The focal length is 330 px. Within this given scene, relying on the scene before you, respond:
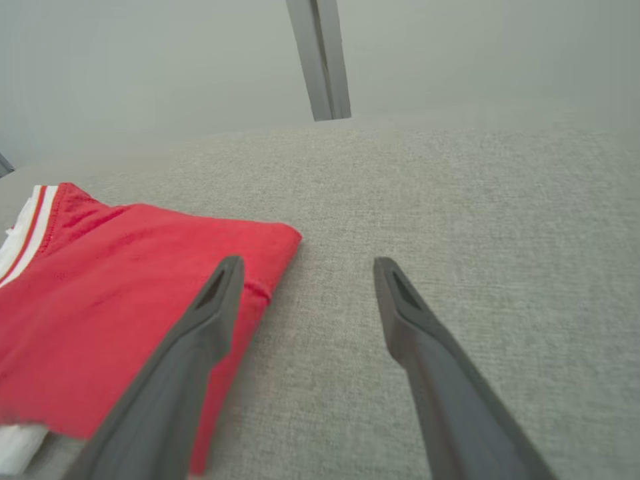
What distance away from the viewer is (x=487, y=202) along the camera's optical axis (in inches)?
7.81

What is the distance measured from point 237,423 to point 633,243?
0.20m

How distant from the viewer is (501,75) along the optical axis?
537 millimetres

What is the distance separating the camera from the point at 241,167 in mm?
292

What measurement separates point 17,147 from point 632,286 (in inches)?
49.22

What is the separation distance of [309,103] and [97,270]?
55.0cm

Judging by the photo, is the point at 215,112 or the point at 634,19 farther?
the point at 215,112

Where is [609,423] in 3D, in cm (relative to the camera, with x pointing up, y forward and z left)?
(-6.2, 11.4, -9.8)

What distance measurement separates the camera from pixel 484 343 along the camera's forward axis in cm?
14.0

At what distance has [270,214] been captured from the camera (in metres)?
0.23

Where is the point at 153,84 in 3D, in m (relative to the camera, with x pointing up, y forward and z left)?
(0.323, 0.653, 0.344)

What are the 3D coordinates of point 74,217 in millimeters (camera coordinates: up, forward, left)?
(16, 213, 168)

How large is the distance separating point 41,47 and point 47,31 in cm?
4.6

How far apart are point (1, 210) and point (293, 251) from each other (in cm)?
39.8

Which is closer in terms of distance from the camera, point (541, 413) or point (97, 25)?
point (541, 413)

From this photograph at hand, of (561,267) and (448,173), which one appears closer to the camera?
(561,267)

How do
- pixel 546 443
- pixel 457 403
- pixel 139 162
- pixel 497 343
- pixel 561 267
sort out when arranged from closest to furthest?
pixel 457 403, pixel 546 443, pixel 497 343, pixel 561 267, pixel 139 162

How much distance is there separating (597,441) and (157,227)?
0.21m

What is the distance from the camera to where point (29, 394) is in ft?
0.42

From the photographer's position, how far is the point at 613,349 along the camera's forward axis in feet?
0.43

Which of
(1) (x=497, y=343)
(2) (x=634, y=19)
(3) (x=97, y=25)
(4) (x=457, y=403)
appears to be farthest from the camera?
(3) (x=97, y=25)

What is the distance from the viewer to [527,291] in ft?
0.50

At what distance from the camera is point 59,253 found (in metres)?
0.18
